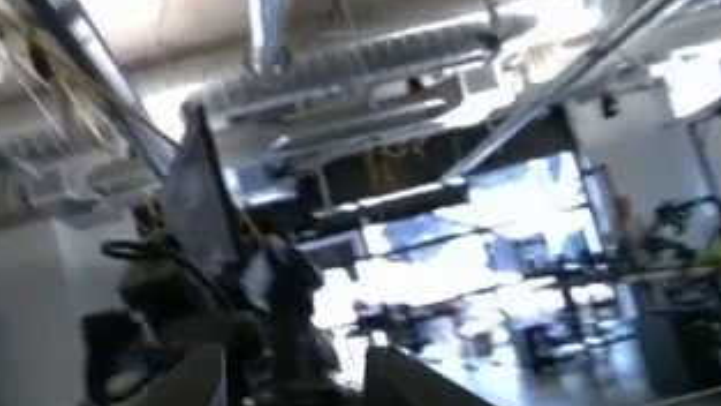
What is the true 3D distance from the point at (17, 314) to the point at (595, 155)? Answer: 4.10 m
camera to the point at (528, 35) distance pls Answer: 4.61 m
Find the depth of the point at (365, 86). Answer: 4.64 m
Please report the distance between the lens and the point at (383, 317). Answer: 5.06 m
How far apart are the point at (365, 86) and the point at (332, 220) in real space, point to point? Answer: 1.05 m
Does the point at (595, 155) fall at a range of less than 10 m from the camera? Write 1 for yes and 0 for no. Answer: 1
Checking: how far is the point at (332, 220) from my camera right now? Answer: 5.26 m
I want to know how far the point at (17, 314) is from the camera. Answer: 4.96 m
